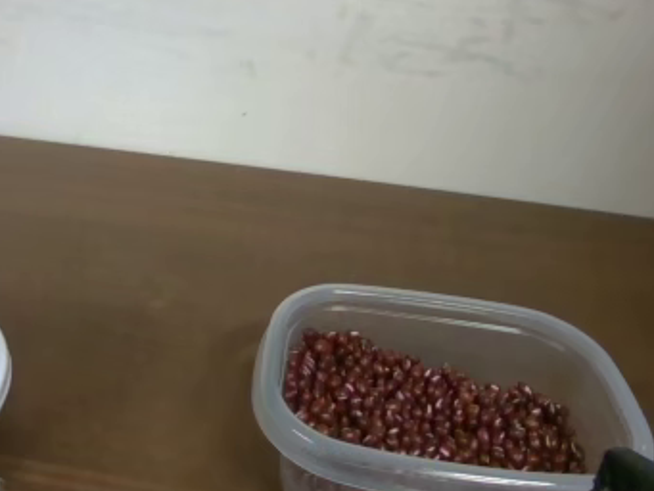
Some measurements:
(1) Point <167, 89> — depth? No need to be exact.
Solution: Around 59 cm.
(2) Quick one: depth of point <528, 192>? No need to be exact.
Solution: Depth: 63 cm.
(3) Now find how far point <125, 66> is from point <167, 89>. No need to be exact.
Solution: It comes to 4 cm.
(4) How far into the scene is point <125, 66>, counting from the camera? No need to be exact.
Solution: Roughly 58 cm from the viewpoint.
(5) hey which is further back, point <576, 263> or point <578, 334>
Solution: Point <576, 263> is the farther one.
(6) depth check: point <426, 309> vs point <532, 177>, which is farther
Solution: Point <532, 177>, by depth.
